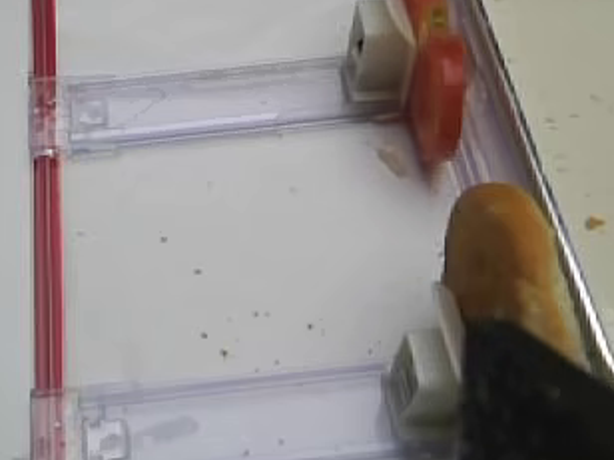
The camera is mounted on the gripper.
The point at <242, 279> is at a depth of 14.4 in.
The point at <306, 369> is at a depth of 13.7 in.
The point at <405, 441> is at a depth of 13.2 in.
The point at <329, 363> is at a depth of 13.8 in.
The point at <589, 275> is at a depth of 14.7 in.
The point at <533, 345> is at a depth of 4.5 in.
